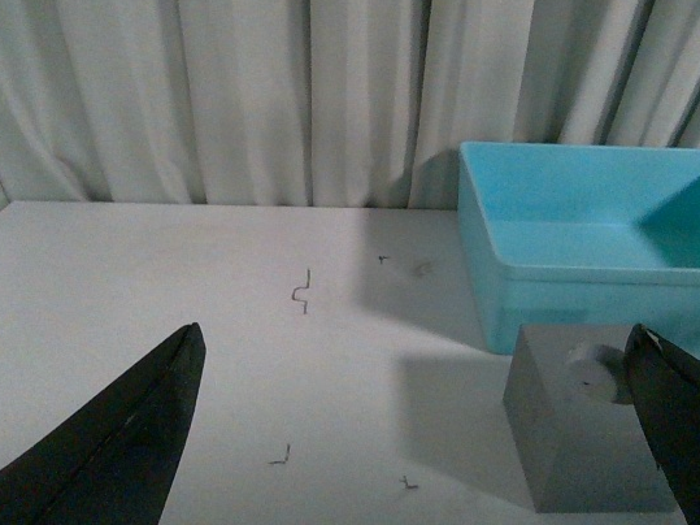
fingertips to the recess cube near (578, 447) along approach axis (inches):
4
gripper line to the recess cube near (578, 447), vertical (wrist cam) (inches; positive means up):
-7
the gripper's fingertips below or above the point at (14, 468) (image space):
above
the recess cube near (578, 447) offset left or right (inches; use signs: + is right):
+5
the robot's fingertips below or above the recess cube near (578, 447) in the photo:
above
